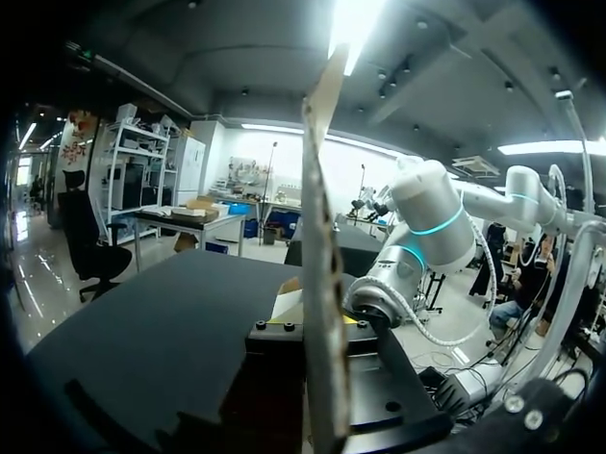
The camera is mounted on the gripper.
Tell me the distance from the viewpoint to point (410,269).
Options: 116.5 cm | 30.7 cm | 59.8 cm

30.7 cm

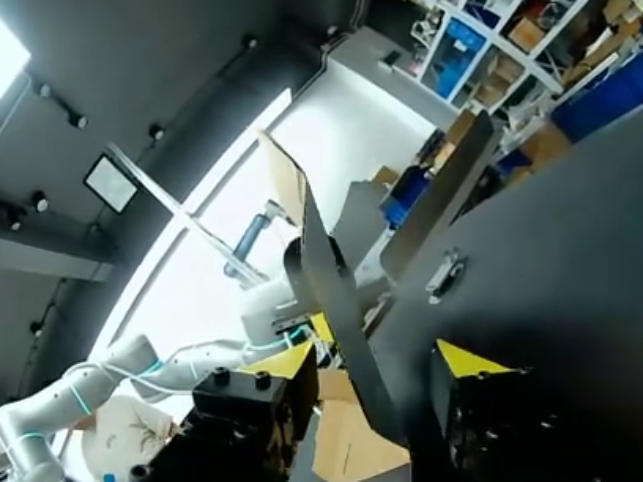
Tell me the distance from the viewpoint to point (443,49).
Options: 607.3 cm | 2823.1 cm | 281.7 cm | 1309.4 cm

281.7 cm

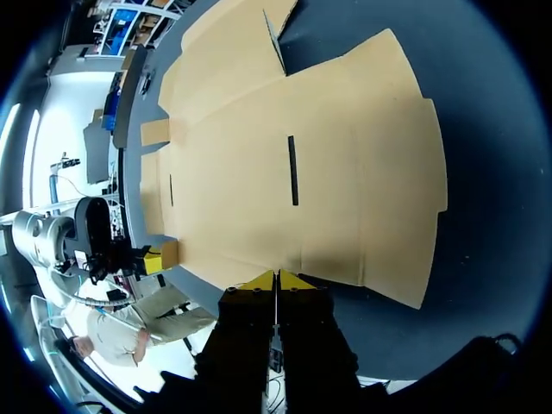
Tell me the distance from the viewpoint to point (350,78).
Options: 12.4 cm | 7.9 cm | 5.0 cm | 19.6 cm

7.9 cm

